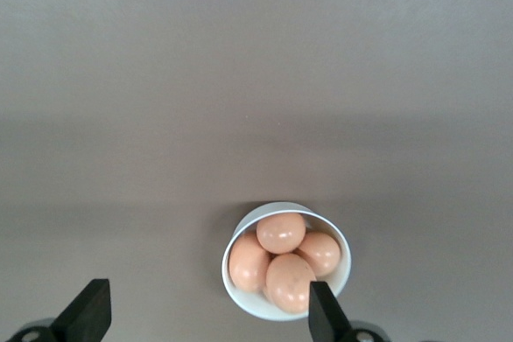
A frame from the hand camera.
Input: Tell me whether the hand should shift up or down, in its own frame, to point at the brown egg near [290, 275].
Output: down
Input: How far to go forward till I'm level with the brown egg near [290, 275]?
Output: approx. 108 mm
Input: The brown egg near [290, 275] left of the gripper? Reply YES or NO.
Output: NO
